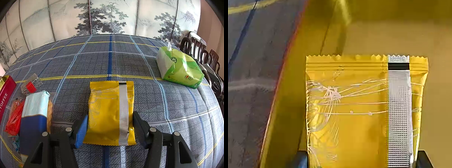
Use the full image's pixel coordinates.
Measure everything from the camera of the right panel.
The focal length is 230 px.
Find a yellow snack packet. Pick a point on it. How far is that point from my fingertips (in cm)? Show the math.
Where the fingertips would meet: pixel (360, 157), depth ≈ 13.1 cm
Yellow snack packet: pixel (359, 139), depth ≈ 11.0 cm
Forward = object depth − fingertip depth = 11.0 − 13.1 = -2.1 cm
Right of the fingertips ≈ -0.1 cm
Down from the fingertips ≈ -1.5 cm
Distance = √(forward² + right² + down²) = √((-2.1)² + (-0.1)² + (-1.5)²) = 2.6 cm
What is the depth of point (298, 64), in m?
0.149
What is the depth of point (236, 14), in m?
0.242
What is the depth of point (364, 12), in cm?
20.3
